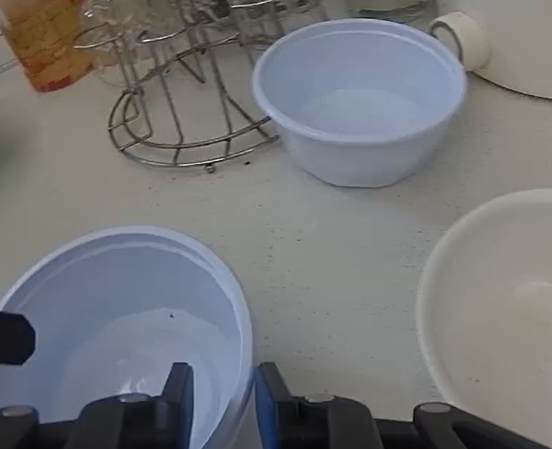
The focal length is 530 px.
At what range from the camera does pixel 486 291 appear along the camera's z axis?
0.701 ft

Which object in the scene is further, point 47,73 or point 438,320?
point 47,73

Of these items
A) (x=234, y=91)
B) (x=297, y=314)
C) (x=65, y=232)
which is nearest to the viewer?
(x=297, y=314)

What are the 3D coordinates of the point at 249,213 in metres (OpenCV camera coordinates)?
(-0.015, -0.006, 0.297)

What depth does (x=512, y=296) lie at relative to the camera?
0.220m

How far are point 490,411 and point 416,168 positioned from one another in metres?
0.138

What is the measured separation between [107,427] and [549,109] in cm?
32.2

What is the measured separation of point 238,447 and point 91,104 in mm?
332

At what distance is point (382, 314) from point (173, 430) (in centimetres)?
16.0

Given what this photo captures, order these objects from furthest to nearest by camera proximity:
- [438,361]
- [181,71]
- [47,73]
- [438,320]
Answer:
[47,73]
[181,71]
[438,320]
[438,361]

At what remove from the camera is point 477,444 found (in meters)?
0.079

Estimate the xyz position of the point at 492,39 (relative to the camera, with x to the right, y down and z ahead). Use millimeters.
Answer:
(138, -115, 298)

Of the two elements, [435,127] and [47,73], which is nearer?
[435,127]

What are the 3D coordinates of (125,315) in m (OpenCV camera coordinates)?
(-0.057, 0.035, 0.194)

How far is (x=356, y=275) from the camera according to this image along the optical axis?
9.98 inches

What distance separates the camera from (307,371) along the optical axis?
0.224 meters

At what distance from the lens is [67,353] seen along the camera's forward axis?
187mm

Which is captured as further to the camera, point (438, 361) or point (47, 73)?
point (47, 73)

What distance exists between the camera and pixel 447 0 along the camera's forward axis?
31.8 cm

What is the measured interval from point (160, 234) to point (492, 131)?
21.9 cm

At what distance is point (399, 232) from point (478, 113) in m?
0.109

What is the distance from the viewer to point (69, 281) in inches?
7.31

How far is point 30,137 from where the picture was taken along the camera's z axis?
41.4 centimetres
